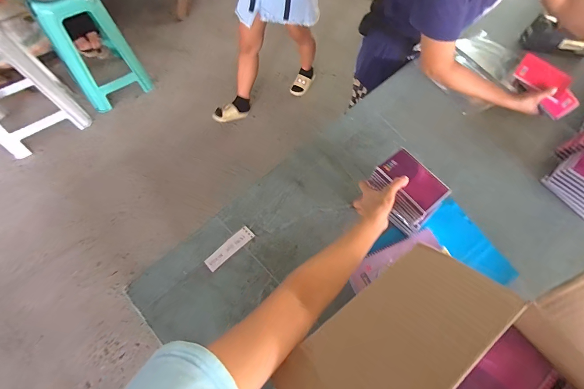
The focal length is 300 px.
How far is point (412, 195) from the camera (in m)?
0.594
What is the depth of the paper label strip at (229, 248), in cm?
63.2
